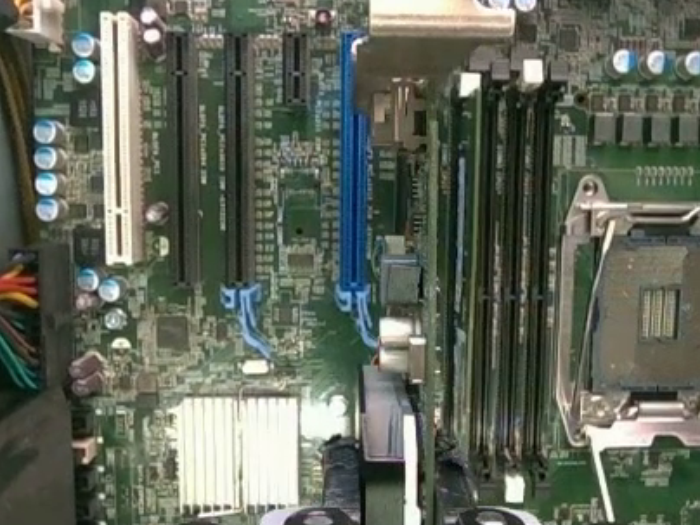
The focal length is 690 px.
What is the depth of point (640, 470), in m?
0.26
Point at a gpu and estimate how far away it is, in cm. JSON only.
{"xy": [388, 456], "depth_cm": 13.1}
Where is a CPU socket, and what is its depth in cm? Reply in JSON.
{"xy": [666, 309], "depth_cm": 25.6}
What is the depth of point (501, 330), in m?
0.25
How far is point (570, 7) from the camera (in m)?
0.24
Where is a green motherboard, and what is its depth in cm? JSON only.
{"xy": [295, 265], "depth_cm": 25.1}
